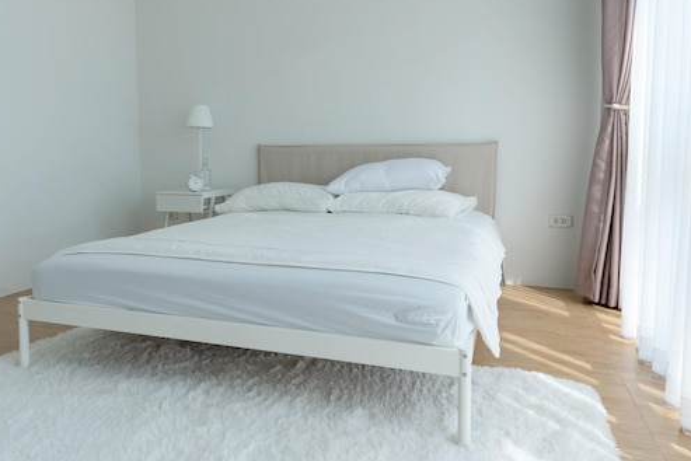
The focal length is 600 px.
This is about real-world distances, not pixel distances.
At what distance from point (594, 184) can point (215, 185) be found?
2.69 meters

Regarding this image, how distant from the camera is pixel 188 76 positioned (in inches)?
181

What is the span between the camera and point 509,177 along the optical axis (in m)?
3.93

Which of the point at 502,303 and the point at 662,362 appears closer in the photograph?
the point at 662,362

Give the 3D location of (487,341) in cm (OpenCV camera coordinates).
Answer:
(45, 35, 192)

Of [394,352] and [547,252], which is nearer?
[394,352]

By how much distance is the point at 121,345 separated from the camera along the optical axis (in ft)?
8.43

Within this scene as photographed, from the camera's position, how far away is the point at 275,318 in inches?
75.8

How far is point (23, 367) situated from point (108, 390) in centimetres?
47

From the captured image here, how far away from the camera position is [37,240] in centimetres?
385

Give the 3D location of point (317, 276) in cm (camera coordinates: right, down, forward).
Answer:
(-9, 15, 191)

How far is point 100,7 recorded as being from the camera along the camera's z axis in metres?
4.33

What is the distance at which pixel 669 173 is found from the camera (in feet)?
8.19

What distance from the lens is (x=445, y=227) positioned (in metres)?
2.90

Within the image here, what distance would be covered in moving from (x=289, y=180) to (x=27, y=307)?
2.32m

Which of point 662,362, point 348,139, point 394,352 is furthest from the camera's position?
point 348,139

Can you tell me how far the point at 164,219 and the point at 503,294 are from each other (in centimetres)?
266

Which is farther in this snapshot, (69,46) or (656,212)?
(69,46)

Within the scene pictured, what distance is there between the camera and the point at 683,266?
83.6 inches

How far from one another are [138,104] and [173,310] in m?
3.21

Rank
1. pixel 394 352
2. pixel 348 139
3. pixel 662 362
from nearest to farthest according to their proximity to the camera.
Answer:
1. pixel 394 352
2. pixel 662 362
3. pixel 348 139

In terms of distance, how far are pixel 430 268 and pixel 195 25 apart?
3.44 meters

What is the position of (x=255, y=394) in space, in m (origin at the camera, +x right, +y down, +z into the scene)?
(-0.31, 0.57, 2.06)
